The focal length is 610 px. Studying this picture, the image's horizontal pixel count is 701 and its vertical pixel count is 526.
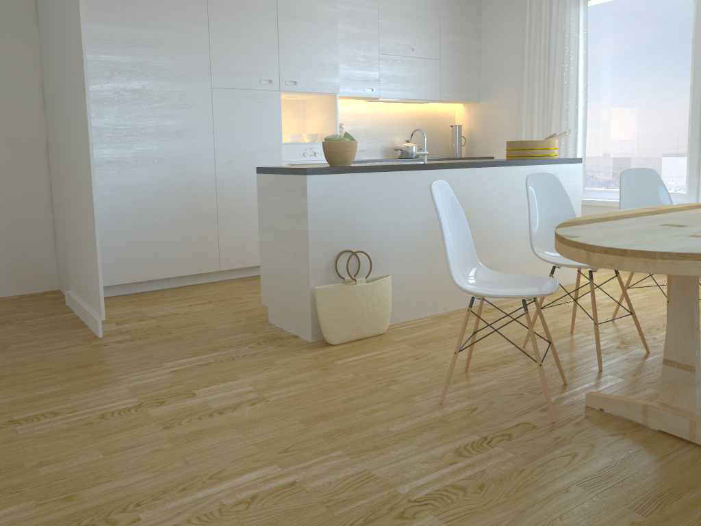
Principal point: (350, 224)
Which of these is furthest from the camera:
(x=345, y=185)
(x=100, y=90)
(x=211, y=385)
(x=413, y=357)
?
(x=100, y=90)

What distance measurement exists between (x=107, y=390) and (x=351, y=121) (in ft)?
13.5

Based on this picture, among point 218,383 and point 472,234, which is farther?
point 472,234

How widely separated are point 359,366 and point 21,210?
3.13 metres

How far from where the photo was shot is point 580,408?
7.87ft

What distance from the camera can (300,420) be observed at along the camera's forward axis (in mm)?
2347

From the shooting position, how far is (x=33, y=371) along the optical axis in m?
2.95

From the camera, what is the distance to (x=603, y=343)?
319cm

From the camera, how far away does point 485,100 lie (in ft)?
21.8

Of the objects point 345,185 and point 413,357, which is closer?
point 413,357

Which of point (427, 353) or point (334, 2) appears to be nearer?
point (427, 353)

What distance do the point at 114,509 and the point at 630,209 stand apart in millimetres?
2504

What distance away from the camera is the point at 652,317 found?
12.0 ft

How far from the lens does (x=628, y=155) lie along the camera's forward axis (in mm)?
5424

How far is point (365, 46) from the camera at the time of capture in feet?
18.9

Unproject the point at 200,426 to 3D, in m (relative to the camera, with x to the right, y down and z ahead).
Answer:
(-0.57, 0.77, 2.31)

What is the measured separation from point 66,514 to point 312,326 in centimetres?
169

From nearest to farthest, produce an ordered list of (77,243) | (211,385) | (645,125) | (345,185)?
(211,385) < (345,185) < (77,243) < (645,125)

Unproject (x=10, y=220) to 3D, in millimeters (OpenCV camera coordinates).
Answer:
(-2553, -34, 4552)

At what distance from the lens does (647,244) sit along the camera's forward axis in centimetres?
186

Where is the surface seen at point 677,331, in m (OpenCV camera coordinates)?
(1.15, 0.37, 2.13)

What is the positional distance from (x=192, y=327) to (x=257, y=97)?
2.11 metres

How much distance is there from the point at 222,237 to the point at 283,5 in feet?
6.48
